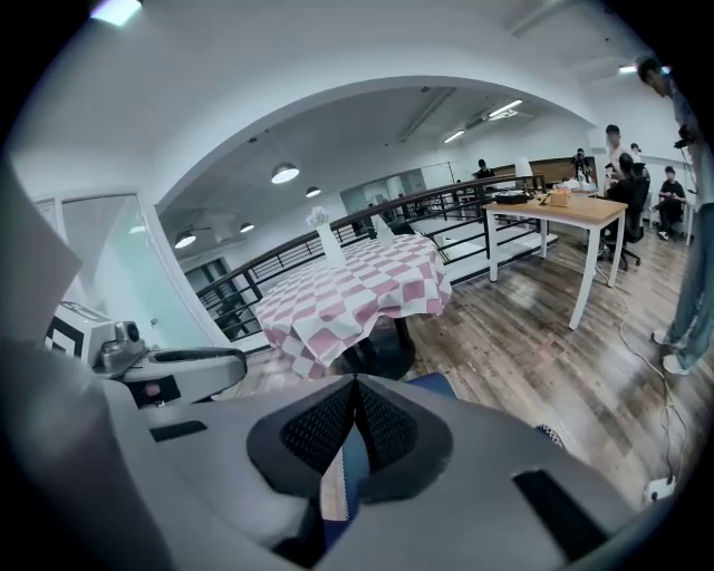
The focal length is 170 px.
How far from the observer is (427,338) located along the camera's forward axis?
1181mm

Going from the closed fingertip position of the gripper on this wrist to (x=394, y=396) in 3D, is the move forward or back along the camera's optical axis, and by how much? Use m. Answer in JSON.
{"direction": "back", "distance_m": 0.028}

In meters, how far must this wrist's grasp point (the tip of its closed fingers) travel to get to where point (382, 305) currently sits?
0.395

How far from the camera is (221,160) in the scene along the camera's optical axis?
2.466 m

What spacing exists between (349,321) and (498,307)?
4.480 feet

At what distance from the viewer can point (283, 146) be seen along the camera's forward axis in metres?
3.097

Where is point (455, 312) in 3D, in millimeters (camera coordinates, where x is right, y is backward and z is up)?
(831, -1303, -199)

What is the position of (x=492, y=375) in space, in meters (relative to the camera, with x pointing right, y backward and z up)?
(0.765, -0.742, -0.488)

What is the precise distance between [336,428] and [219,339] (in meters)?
2.293

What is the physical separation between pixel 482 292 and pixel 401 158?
5239 mm

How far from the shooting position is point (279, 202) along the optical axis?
4790mm

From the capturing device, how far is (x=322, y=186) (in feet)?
15.430

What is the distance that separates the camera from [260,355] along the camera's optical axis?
175.9 cm

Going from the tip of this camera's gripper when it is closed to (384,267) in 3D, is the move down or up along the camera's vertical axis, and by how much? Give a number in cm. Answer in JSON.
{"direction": "up", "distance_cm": 14.1}

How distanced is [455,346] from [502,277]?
1069mm

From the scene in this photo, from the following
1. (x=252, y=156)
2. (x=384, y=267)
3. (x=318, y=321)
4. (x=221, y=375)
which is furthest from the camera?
(x=252, y=156)

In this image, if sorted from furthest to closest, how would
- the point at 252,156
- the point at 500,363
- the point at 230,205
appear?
the point at 230,205 > the point at 252,156 > the point at 500,363

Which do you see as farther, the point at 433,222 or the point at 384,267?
the point at 433,222

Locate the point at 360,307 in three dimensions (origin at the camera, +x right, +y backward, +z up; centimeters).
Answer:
(0.9, -46.8, -5.0)

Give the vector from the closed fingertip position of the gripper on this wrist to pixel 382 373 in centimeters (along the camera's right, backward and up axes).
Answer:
(17.0, -94.6, -50.7)

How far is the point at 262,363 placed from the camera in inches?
63.94

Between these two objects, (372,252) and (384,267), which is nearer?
(384,267)

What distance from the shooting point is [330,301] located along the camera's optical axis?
0.544 m

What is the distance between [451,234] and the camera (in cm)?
231.3

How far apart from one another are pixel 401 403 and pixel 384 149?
625.0 centimetres

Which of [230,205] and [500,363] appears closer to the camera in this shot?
[500,363]

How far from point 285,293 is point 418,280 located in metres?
0.629
